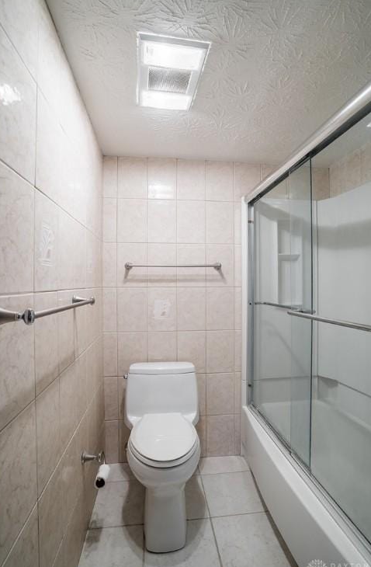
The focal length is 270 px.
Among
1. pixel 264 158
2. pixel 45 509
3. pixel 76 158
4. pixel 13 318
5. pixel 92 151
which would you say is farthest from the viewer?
pixel 264 158

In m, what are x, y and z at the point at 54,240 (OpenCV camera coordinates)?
(-0.46, -0.15, 0.95)

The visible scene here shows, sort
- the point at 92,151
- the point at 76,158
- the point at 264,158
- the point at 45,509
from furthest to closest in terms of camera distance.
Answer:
the point at 264,158 → the point at 92,151 → the point at 76,158 → the point at 45,509

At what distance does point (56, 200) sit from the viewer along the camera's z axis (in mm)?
965

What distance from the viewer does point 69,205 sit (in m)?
1.12

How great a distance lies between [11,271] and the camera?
66 cm

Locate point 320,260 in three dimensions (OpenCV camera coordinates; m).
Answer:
(0.62, -0.11, 1.22)

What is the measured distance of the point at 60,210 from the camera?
1015mm

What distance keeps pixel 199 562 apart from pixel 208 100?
215 cm

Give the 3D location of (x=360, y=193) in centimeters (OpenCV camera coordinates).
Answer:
(75, -39, 113)

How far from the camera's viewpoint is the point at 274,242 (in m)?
1.65

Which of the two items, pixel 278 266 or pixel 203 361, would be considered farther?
pixel 203 361

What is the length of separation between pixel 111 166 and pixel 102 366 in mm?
1387

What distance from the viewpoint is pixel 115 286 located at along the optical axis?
6.11 feet

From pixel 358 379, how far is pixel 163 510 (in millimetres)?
1106

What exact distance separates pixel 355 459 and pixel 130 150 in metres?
2.04

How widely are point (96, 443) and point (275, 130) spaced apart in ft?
6.97

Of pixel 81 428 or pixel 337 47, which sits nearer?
pixel 337 47

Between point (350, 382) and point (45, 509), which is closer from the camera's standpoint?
point (45, 509)

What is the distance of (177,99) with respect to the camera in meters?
1.30

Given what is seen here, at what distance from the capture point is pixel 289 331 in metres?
1.47

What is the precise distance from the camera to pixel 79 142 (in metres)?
1.26

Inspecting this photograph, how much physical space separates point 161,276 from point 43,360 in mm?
1113
